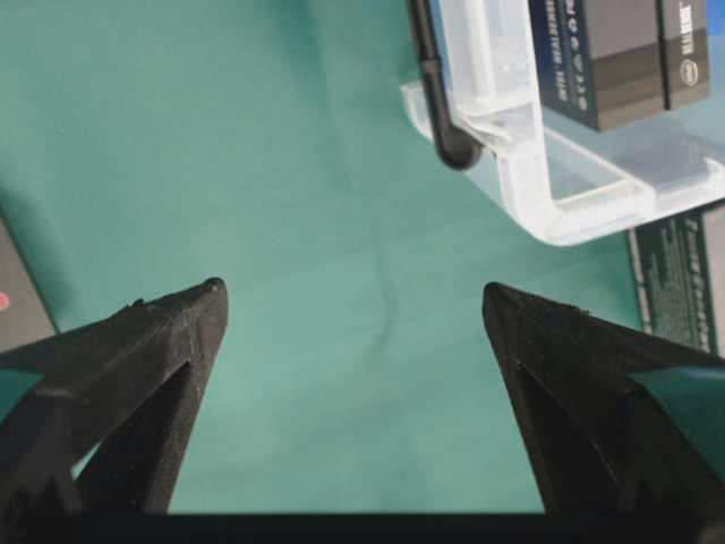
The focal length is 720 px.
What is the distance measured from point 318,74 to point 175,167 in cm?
9.3

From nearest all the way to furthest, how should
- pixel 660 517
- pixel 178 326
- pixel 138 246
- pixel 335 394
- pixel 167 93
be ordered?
pixel 660 517 → pixel 178 326 → pixel 167 93 → pixel 138 246 → pixel 335 394

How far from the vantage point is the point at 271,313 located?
441mm

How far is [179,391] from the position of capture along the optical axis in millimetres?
141

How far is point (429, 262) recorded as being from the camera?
453 mm

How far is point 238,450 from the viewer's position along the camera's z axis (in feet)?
1.567

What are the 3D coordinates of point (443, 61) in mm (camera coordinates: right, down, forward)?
(38, -85, 299)

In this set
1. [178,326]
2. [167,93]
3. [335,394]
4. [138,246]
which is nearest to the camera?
[178,326]

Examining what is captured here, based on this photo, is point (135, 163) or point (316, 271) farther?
point (316, 271)

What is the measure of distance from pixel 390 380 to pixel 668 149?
9.66 inches

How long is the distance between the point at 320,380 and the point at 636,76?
0.266 m

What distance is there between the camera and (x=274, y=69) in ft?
1.255

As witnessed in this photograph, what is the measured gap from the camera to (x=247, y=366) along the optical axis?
45.3 cm

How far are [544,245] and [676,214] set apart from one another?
89mm

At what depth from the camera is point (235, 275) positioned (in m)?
0.425

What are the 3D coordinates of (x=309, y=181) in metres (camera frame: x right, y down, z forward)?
(-0.024, -0.048, 0.413)

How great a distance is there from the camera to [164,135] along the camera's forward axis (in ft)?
1.256

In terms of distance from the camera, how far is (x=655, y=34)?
298 millimetres

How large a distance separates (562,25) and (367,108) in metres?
0.125

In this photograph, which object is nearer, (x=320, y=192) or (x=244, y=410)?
(x=320, y=192)

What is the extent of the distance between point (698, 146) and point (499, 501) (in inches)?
13.46

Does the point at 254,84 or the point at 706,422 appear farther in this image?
the point at 254,84

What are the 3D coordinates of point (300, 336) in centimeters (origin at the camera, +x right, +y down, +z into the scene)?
(-3.2, 4.4, 45.3)
